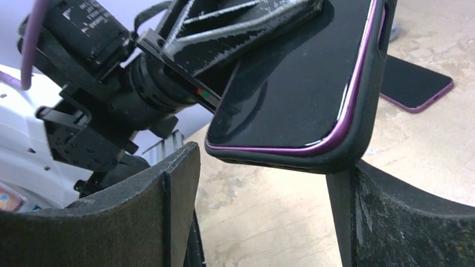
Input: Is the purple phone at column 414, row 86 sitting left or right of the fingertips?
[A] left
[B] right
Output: [B]
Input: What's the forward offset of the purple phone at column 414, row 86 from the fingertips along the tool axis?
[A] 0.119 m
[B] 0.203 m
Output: [B]
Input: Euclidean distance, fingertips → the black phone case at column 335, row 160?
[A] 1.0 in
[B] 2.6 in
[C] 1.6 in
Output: [B]
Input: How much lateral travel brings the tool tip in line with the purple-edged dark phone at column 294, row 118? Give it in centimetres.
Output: 1.2 cm to the right
